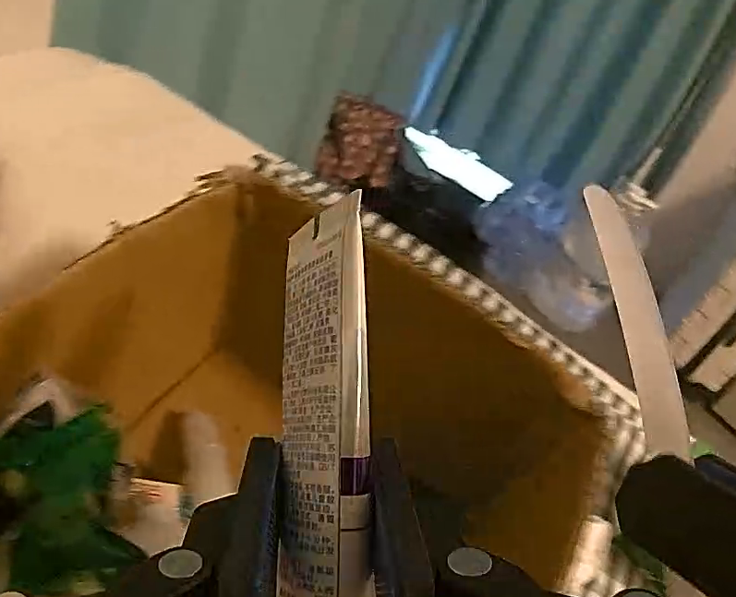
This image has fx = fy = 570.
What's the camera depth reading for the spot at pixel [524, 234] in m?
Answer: 1.543 m
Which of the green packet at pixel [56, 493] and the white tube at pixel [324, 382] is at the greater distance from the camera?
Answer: the green packet
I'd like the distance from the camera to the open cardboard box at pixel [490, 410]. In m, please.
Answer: 0.279 m
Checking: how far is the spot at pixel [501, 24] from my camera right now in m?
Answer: 1.746 m
